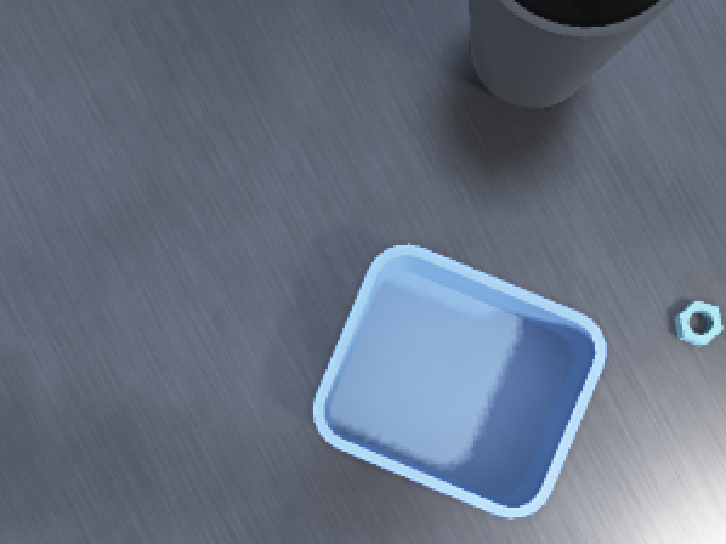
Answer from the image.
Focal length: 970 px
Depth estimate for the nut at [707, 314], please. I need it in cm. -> around 40.3 cm
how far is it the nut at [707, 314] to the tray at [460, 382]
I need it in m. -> around 0.106 m
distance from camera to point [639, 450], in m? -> around 0.402 m
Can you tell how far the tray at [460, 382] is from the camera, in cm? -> around 40.4 cm
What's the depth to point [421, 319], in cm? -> around 40.8 cm
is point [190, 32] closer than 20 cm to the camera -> no
